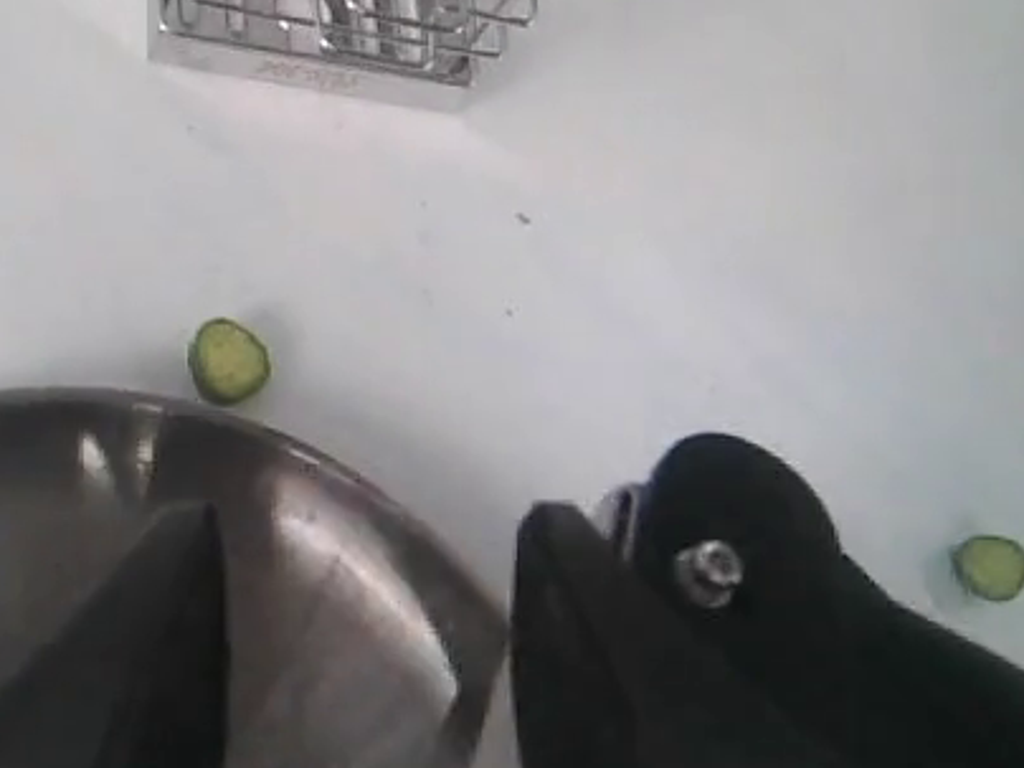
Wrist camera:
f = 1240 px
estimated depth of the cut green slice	31.5cm
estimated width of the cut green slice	2.1cm
